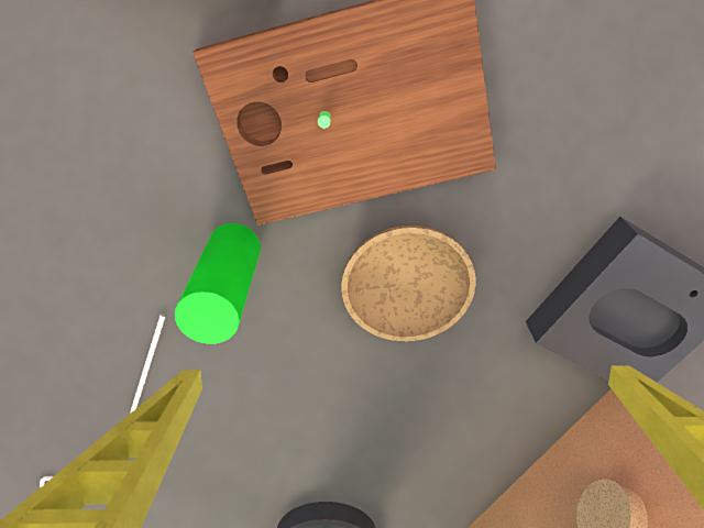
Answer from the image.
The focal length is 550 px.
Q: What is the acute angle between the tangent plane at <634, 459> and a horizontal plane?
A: About 90 deg
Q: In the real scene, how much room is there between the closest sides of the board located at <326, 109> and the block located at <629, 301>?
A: About 8.9 cm
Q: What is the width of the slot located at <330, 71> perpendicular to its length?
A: About 0.6 cm
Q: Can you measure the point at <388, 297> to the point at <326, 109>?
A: About 13.1 cm
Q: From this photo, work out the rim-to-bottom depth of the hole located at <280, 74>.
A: About 0.9 cm
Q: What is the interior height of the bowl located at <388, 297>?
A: About 2.0 cm
